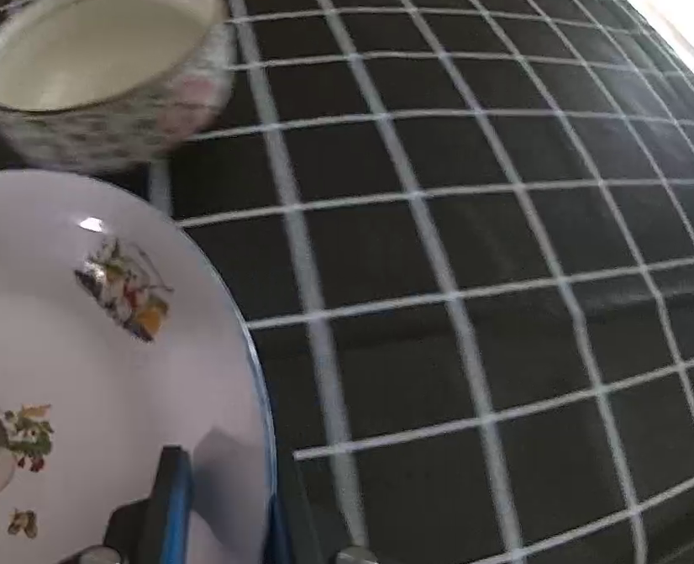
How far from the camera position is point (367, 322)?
0.171 meters

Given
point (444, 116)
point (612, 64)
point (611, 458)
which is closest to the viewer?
point (611, 458)

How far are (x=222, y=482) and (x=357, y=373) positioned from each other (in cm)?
6.8

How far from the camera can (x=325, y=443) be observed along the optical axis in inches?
5.86

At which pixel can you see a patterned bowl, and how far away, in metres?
[105, 69], 0.185 metres

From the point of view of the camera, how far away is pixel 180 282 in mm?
118

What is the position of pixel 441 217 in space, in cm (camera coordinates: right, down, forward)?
(3.7, -2.5, 19.7)

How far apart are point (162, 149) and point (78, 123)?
0.113ft

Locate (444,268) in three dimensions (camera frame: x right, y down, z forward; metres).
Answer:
(0.036, -0.005, 0.185)

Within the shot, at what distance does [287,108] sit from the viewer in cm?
21.8

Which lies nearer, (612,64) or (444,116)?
(444,116)

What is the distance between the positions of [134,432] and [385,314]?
0.091 metres

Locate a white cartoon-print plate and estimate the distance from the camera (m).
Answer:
(5, 422), 0.114 m

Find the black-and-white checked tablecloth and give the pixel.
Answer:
[517, 229]

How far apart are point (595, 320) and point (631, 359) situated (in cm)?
2.1

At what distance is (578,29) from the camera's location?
29.4 cm

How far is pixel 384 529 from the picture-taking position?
13.8 cm

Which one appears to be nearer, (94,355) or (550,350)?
(94,355)

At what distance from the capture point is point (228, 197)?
0.190 metres

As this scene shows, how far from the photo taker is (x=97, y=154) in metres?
0.156
